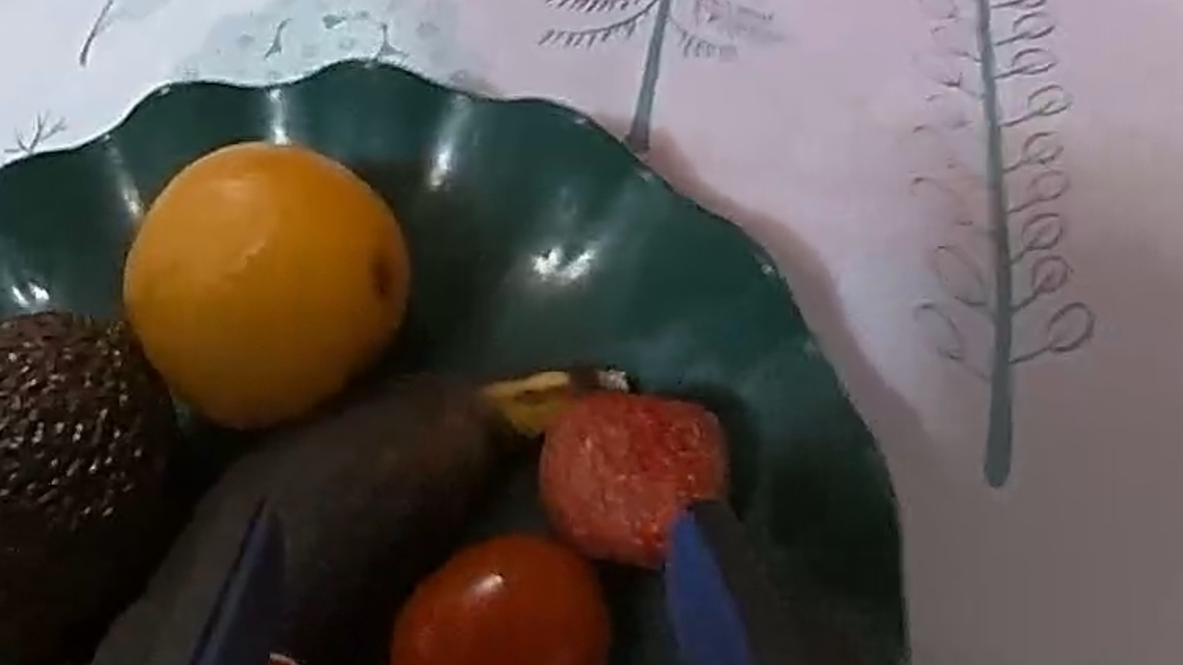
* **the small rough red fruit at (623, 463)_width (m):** 0.03
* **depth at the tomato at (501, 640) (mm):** 140
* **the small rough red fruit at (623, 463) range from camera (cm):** 15
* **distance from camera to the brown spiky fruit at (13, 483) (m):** 0.13
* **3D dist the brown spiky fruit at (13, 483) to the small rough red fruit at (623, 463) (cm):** 10
